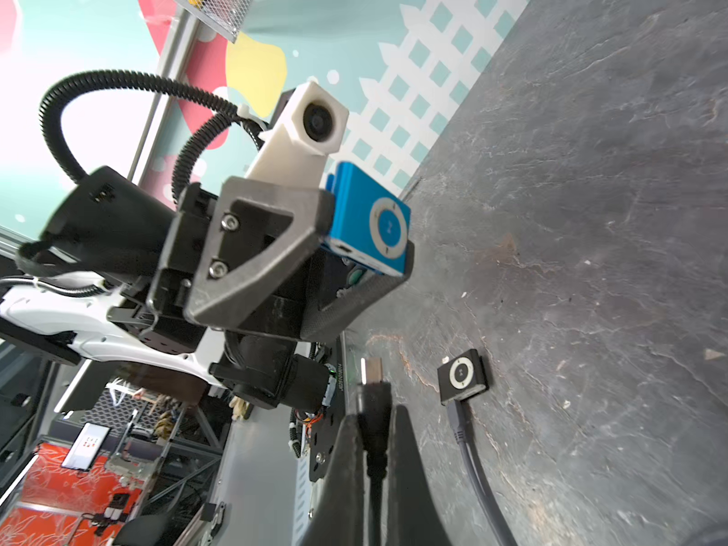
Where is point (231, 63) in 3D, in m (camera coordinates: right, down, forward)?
(-0.219, -0.325, 0.503)

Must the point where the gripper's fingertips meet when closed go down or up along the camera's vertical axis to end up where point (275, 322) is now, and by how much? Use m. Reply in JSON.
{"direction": "up", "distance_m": 0.024}

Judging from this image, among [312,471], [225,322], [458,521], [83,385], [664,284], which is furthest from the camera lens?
[83,385]

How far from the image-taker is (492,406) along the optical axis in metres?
0.216

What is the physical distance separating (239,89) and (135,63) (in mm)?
162

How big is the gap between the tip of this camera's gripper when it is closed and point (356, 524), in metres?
0.037

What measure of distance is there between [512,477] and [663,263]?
14.2 cm

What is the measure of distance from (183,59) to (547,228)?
569mm

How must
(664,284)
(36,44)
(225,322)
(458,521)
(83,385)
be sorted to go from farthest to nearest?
(83,385) > (36,44) > (458,521) > (664,284) > (225,322)

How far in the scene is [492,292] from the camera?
260mm

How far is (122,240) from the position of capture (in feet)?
0.631

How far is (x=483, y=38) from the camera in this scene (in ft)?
1.723

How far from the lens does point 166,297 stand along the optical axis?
14.3 centimetres

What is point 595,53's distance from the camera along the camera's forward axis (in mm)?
273

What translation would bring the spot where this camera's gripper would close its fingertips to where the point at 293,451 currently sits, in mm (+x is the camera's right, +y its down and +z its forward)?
(-106, 198, 364)

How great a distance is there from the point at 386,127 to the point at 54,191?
63.2 cm

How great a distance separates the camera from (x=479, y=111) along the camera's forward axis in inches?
16.64

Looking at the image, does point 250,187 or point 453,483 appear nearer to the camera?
point 250,187

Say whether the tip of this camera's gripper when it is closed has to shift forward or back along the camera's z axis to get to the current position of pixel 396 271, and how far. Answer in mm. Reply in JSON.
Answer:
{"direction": "forward", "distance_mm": 22}

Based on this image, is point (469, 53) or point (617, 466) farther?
point (469, 53)

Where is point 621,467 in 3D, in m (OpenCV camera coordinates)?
(0.122, 0.086, 0.145)

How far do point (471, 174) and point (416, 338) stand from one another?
19.7 centimetres

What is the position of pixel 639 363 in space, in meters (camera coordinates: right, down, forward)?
(0.141, 0.043, 0.154)

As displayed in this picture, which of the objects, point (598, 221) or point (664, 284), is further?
point (598, 221)

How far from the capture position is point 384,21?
49.9cm

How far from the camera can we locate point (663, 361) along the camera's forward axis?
147 millimetres

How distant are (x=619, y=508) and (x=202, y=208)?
9.45 inches
